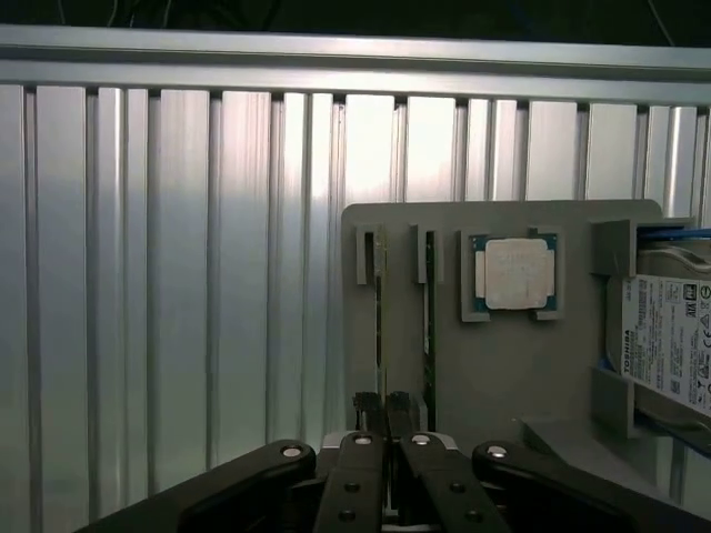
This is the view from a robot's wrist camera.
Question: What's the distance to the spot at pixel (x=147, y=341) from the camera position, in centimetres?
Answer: About 28.4 cm

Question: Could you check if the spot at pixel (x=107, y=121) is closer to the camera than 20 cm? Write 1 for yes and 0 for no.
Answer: 0

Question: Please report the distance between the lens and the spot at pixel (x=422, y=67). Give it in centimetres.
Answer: About 27.9 cm

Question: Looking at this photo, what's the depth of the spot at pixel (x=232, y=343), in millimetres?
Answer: About 284 mm

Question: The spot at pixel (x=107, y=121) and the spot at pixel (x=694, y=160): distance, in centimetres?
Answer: About 38.3 cm

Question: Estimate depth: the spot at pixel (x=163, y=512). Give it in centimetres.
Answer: About 7.6 cm

